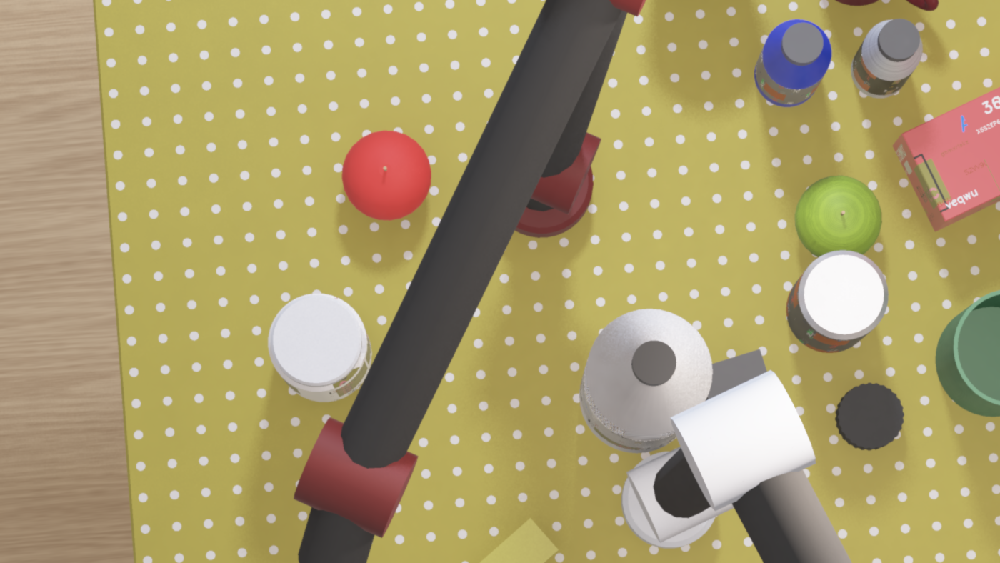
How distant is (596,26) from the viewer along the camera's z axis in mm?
2265

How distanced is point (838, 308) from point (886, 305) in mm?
36

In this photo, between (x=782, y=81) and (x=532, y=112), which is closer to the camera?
(x=532, y=112)

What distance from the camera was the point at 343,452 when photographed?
7.833ft

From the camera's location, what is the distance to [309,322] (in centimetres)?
260.2

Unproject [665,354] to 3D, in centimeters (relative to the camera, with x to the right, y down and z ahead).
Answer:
(11.2, 4.9, 242.1)

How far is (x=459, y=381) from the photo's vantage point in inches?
107.53

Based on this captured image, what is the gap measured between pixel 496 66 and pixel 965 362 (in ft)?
1.397

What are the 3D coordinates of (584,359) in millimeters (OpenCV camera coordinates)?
(65, 59, 2733)

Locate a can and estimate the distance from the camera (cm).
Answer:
(837,301), 261.5 cm

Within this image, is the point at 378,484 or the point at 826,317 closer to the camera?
the point at 378,484

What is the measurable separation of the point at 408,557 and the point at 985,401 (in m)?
0.453

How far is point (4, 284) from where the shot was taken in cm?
337.6

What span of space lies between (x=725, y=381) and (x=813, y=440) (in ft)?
0.311

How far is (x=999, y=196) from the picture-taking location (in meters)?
2.681

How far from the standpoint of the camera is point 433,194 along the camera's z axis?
9.010 ft

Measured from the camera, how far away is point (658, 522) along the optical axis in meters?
2.506

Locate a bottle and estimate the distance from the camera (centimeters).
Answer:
[886,58], 262.7 centimeters
